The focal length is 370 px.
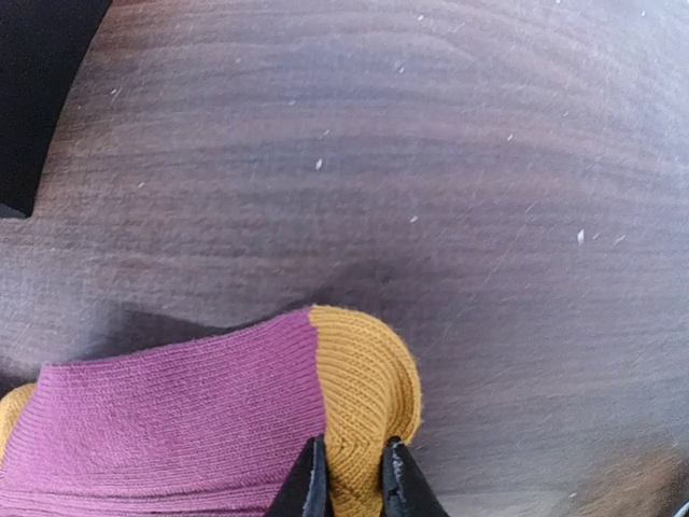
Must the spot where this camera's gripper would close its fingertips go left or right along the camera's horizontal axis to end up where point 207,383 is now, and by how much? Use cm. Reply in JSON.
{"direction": "left", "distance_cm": 4.5}

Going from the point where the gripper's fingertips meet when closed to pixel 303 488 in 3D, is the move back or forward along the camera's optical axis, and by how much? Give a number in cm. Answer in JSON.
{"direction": "back", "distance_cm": 2.7}

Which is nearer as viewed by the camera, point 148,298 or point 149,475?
point 149,475

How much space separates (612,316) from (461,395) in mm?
75

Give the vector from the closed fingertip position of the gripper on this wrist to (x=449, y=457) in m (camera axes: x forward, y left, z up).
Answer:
(0.016, -0.032, -0.014)

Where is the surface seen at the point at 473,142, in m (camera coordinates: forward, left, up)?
(0.131, -0.047, 0.044)

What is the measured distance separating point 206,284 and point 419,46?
129 mm

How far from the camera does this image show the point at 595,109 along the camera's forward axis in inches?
5.60

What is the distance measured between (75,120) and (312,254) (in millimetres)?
123

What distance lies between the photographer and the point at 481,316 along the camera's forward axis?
4.66 inches

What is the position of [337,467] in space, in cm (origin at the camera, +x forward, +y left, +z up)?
(7.6, 0.3, -5.0)

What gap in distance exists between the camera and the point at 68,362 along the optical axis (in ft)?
0.339

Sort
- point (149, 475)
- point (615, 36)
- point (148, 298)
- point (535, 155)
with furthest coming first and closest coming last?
point (615, 36), point (535, 155), point (148, 298), point (149, 475)

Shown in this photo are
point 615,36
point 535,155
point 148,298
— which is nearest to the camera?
point 148,298

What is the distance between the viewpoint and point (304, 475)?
0.070 metres

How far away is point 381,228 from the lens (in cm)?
12.1

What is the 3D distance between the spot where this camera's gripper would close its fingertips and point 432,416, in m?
0.032

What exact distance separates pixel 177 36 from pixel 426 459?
19.9cm

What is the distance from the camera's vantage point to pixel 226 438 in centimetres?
9.5

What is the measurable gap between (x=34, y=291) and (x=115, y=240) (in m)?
0.045

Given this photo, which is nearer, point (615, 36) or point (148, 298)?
point (148, 298)

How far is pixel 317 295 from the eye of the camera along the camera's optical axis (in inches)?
4.56

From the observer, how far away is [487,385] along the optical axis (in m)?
0.114

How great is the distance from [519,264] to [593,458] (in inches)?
3.53

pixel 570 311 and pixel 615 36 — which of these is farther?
pixel 615 36

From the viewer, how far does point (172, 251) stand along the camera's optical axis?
115 millimetres

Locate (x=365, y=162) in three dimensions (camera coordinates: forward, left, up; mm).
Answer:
(126, -5, 33)
